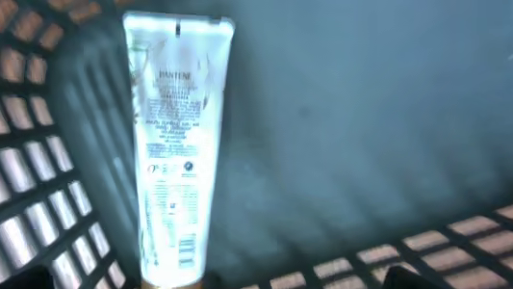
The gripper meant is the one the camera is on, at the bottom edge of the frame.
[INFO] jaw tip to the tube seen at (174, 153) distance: 13 cm
